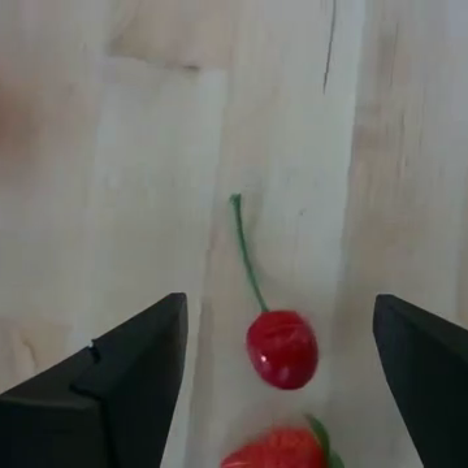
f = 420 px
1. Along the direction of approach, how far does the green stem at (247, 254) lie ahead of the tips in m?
0.041 m
